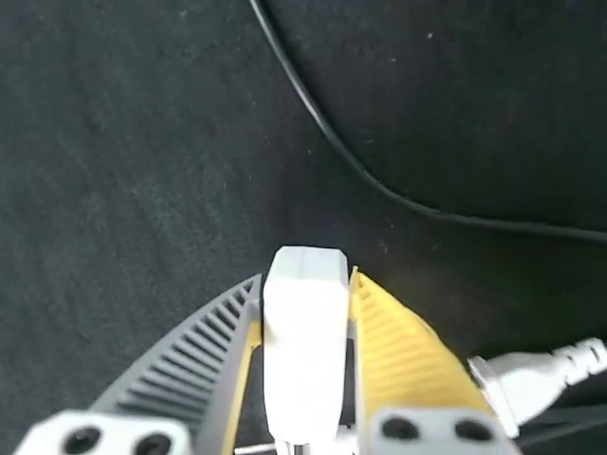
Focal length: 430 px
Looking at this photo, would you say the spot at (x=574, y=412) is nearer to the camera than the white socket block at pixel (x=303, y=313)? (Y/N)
N

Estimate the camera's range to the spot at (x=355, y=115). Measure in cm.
About 10.8 cm

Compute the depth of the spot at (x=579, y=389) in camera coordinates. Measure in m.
About 0.133 m

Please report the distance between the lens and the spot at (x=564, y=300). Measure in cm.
About 12.3 cm

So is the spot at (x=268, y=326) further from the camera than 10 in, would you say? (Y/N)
N

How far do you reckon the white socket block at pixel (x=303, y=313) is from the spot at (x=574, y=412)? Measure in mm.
About 96 mm

